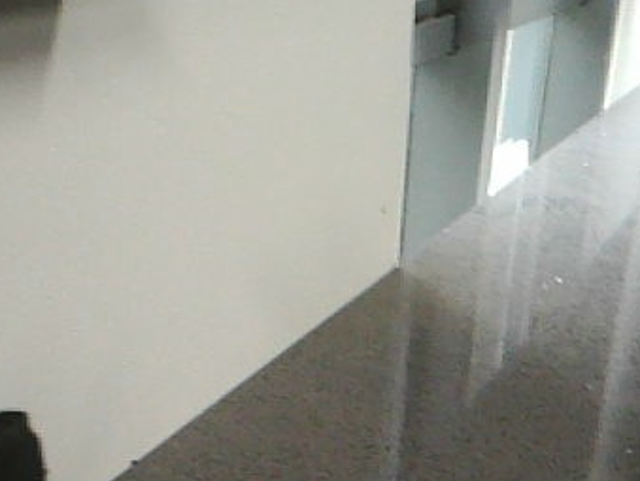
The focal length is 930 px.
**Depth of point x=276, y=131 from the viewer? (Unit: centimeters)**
62.0 centimeters

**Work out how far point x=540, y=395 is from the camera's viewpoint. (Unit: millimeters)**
678 millimeters

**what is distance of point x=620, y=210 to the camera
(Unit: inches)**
40.9 inches

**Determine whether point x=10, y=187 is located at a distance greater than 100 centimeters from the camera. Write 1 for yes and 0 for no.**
0

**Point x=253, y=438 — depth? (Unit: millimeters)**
610 millimeters

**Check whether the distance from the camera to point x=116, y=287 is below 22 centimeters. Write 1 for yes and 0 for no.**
0

